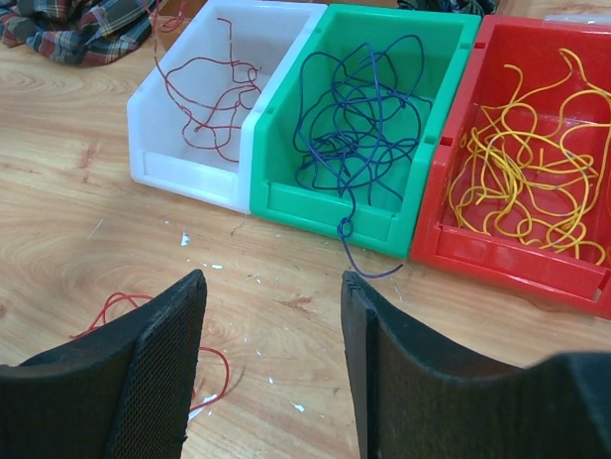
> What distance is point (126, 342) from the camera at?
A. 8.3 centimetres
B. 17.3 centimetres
A
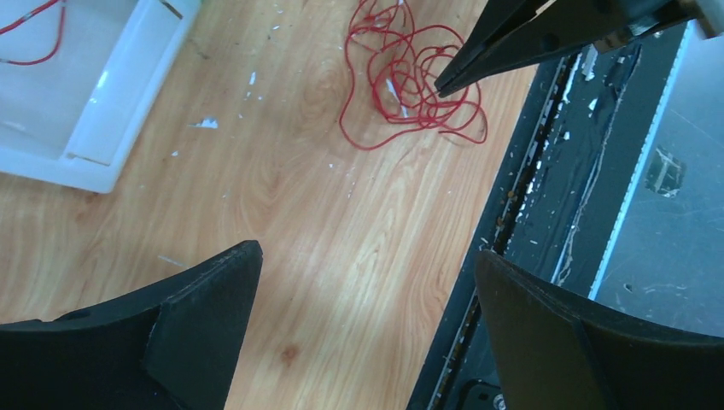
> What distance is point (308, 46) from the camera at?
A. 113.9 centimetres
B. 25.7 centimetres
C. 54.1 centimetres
B
